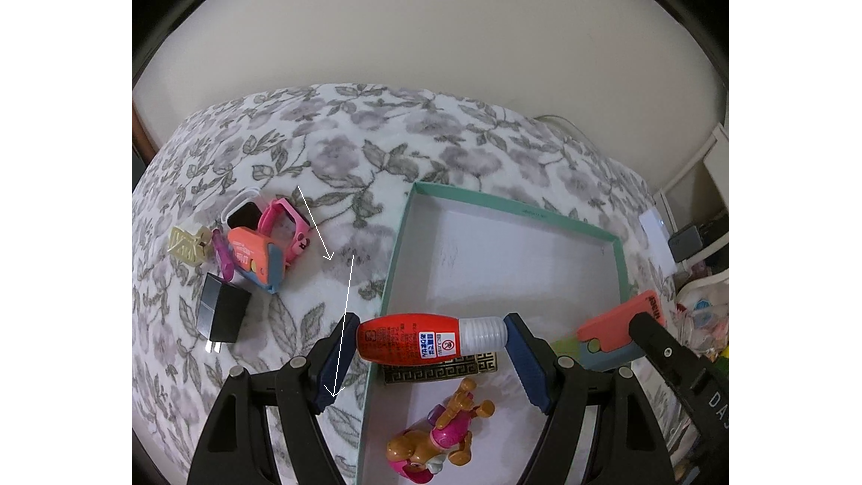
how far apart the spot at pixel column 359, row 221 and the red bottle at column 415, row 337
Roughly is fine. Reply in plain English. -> The real-world distance between the spot at pixel column 359, row 221 and the red bottle at column 415, row 337 is approximately 13 centimeters.
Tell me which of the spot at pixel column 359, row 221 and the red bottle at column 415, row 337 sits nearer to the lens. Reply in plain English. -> Out of the spot at pixel column 359, row 221 and the red bottle at column 415, row 337, closest to the camera is the red bottle at column 415, row 337.
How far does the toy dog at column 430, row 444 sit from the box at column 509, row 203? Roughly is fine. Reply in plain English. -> The direct distance between the box at column 509, row 203 and the toy dog at column 430, row 444 works out to 20 centimeters.
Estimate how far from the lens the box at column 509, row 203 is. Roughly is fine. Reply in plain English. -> The box at column 509, row 203 appears at a camera distance of 19 centimeters.
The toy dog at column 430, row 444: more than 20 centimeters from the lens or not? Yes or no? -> No
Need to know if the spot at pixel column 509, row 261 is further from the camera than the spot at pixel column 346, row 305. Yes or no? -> Yes
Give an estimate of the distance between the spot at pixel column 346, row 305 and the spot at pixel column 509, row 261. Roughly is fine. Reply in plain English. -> The direct distance between the spot at pixel column 346, row 305 and the spot at pixel column 509, row 261 works out to 14 centimeters.
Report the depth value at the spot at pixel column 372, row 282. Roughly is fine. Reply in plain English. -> From the look of it, the spot at pixel column 372, row 282 is 18 centimeters from the camera.
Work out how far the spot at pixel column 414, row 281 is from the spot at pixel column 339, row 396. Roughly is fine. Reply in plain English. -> The Euclidean distance from the spot at pixel column 414, row 281 to the spot at pixel column 339, row 396 measures 11 centimeters.
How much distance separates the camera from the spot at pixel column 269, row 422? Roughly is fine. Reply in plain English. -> The distance between the lens and the spot at pixel column 269, row 422 is 12 centimeters.
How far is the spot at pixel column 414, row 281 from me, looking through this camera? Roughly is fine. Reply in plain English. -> The spot at pixel column 414, row 281 lies at roughly 18 centimeters from the camera.
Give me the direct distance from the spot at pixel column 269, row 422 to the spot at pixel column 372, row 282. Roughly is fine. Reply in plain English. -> Between the spot at pixel column 269, row 422 and the spot at pixel column 372, row 282, the distance is 16 centimeters.
